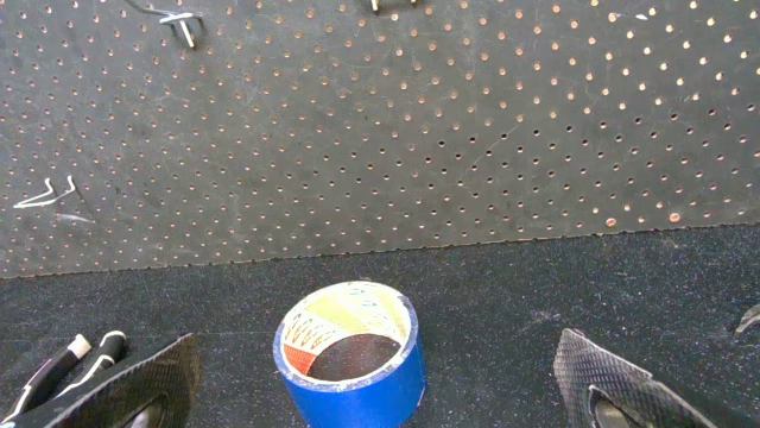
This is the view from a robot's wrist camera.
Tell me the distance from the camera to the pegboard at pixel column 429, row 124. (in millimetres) 324 mm
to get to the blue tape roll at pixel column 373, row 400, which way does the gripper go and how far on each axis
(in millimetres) Left 4 mm, down 117 mm and forward 69 mm
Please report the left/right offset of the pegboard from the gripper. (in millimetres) Right 38 mm
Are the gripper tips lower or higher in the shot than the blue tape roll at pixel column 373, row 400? Higher
